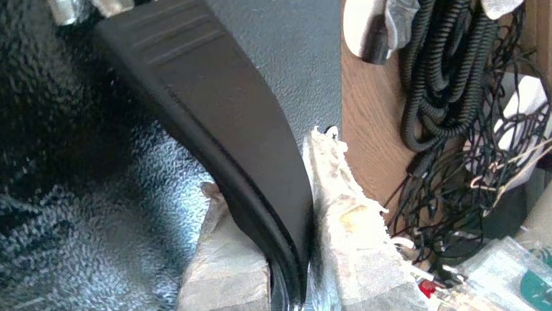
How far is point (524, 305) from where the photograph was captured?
69.2 cm

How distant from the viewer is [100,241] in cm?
22.3

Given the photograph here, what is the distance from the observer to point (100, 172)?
21.2 centimetres

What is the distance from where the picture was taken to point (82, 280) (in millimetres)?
222

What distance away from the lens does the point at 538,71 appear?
2.466 feet

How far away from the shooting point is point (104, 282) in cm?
22.7

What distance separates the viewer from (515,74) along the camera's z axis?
0.72 m
